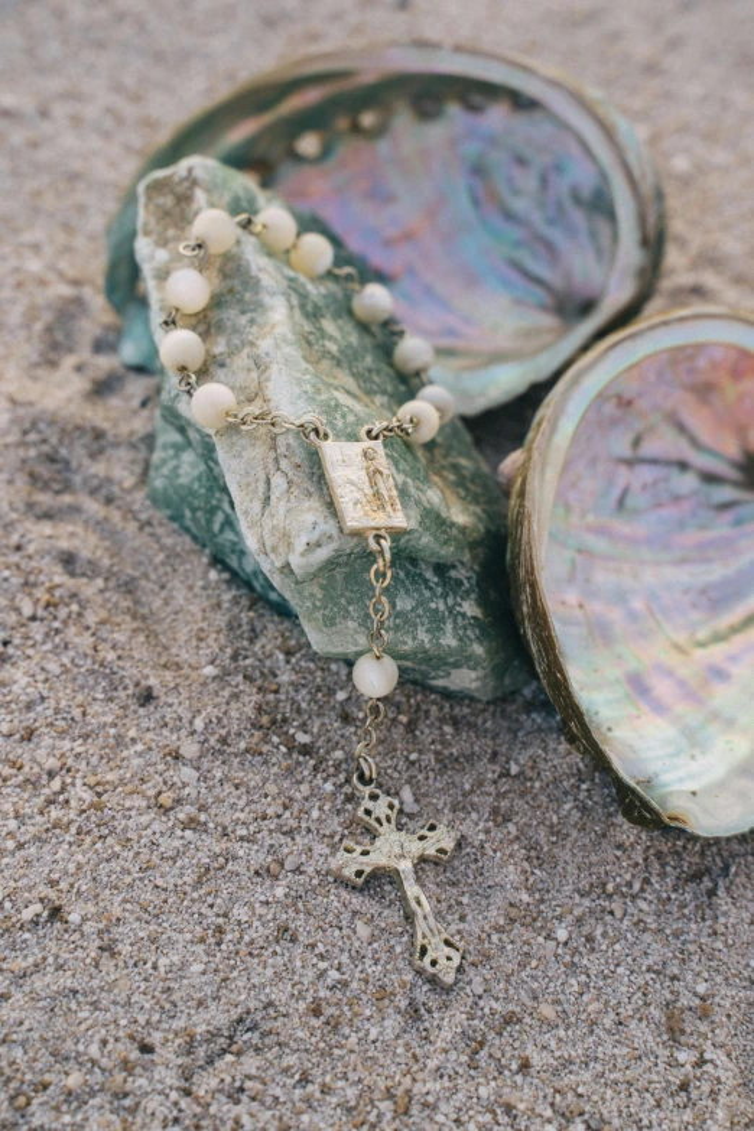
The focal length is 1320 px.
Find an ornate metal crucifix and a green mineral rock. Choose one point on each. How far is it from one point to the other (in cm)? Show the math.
Ornate metal crucifix: at (400, 867), depth ≈ 23.4 cm
Green mineral rock: at (288, 474), depth ≈ 23.6 cm
Difference across the image ≈ 7.3 cm
Depth difference = 23.6 − 23.4 = 0.2 cm
Distance = √(difference across the image² + depth difference²) = √(7.3² + 0.2²) = 7.3 cm
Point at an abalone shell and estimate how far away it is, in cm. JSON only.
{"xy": [445, 201], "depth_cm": 33.0}
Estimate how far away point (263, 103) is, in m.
0.317
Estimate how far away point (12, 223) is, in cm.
34.3
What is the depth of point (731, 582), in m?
0.276
